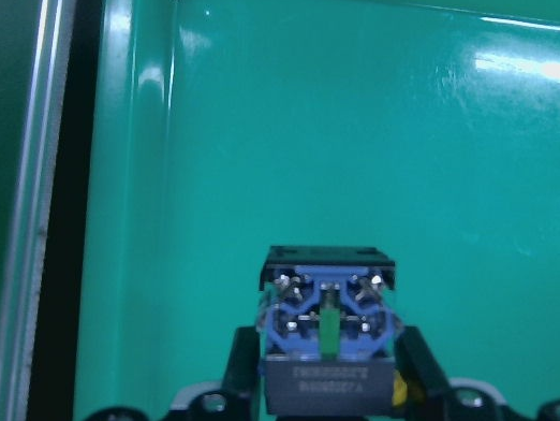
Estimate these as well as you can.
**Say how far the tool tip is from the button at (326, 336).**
around 3.2 centimeters

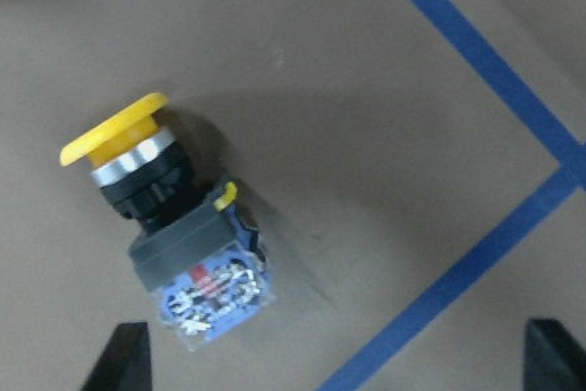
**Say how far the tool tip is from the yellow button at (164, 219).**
around 6.4 centimeters

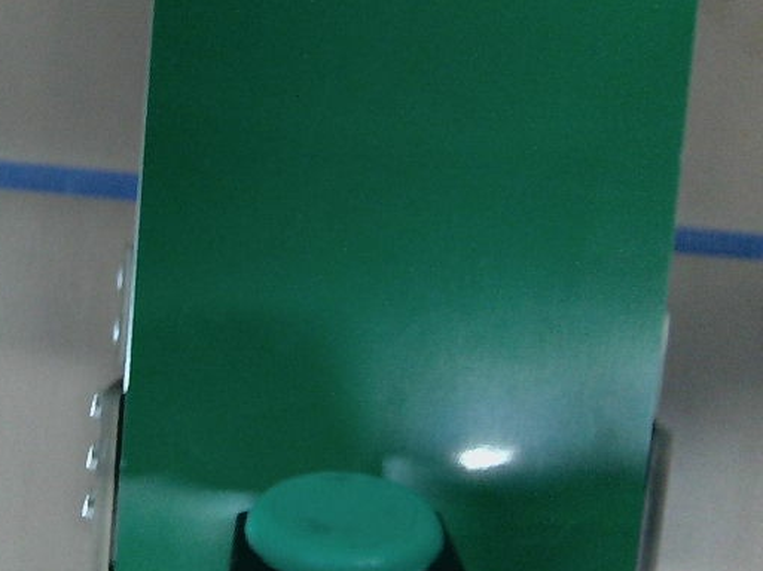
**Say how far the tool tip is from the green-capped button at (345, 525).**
around 2.0 centimeters

